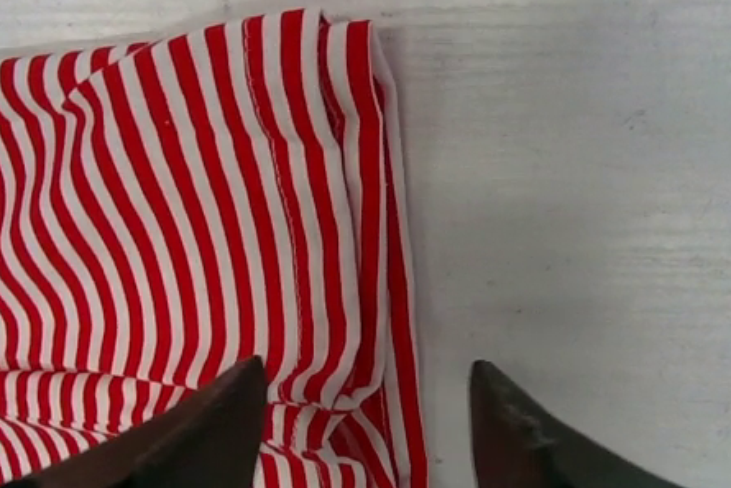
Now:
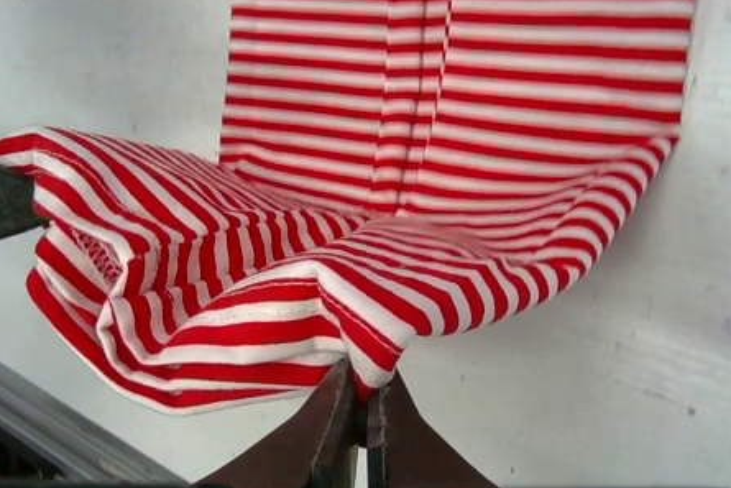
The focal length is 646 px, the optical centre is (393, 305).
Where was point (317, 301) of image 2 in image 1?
moved
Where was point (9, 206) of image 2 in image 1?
moved
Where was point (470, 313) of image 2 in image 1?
moved
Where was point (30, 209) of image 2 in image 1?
moved
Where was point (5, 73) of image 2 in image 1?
out of view
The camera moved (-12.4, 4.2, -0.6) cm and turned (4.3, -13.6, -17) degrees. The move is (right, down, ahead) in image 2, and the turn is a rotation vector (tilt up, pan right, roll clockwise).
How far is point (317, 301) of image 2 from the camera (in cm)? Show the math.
Same point in image 1: it moved, so can't triangulate
Depth ≈ 15.4 cm
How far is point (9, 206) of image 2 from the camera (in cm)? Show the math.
Same point in image 1: it moved, so can't triangulate
Depth ≈ 20.9 cm
